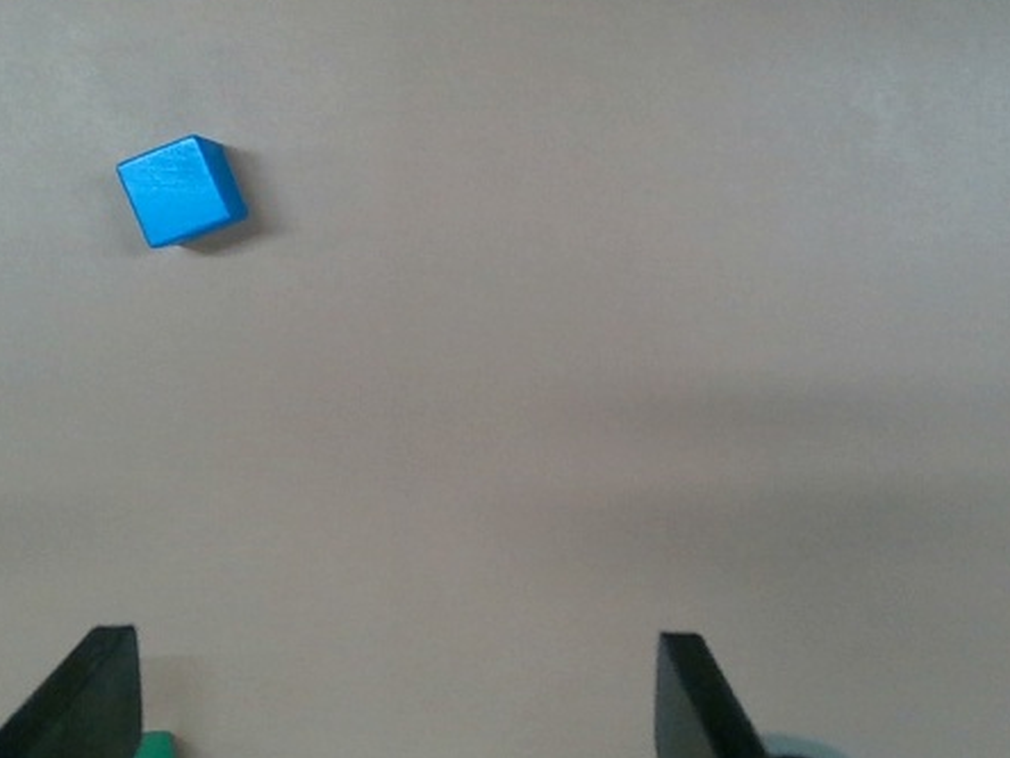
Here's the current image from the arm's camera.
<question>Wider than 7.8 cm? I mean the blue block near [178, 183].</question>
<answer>no</answer>
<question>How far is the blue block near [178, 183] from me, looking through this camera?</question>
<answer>47.8 cm</answer>
